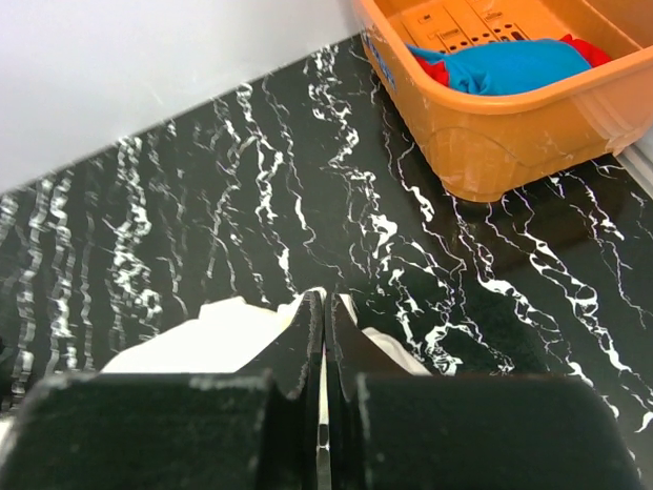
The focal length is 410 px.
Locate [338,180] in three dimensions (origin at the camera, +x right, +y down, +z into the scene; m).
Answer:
(0.015, -0.083, 0.531)

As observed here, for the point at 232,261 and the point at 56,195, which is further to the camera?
the point at 56,195

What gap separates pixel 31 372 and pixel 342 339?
0.589 metres

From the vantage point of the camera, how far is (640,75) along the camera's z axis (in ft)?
1.056

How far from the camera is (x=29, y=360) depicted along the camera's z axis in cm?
53.2

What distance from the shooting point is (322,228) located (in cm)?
50.3

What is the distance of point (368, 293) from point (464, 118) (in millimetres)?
203

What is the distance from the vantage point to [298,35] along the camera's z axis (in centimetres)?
63.4

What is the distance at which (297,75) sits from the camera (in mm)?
651

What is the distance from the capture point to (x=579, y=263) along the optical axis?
40.1 centimetres

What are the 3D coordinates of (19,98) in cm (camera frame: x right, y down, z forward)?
(-44.3, -21.2, 59.2)

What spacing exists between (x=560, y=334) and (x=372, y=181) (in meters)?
0.267

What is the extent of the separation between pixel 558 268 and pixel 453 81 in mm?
210

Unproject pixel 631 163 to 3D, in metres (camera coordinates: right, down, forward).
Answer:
(0.327, -0.088, 0.437)

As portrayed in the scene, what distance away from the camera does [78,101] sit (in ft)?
2.039

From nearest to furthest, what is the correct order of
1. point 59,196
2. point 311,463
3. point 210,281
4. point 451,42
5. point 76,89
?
point 311,463 < point 210,281 < point 451,42 < point 76,89 < point 59,196

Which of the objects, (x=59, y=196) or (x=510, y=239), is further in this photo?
(x=59, y=196)

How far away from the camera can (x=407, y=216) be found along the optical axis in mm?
479

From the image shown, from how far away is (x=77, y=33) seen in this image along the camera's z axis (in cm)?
54.2

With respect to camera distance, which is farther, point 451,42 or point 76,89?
point 76,89

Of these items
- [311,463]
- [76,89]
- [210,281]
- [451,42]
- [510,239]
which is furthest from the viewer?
[76,89]

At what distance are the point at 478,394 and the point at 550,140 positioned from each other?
39.7 centimetres

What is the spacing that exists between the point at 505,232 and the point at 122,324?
470 mm
